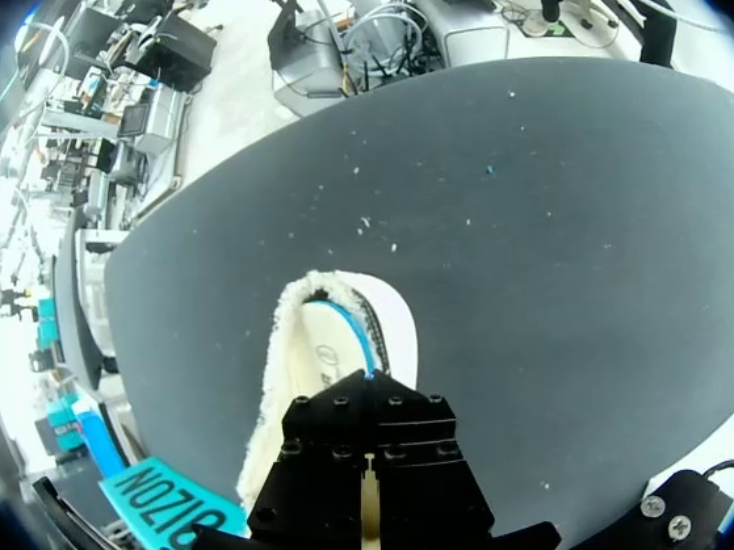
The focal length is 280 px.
Prompt: Tell me which of the shoe at (327, 353) and pixel (263, 108) is more distant from the lens.
Response: Pixel (263, 108).

Prompt: Is pixel (583, 240) at a shallower depth than pixel (167, 82)? (Y/N)
Response: Y.

Prompt: Check which of pixel (469, 110) and pixel (214, 281) is farther from the camera.
Response: Pixel (214, 281).

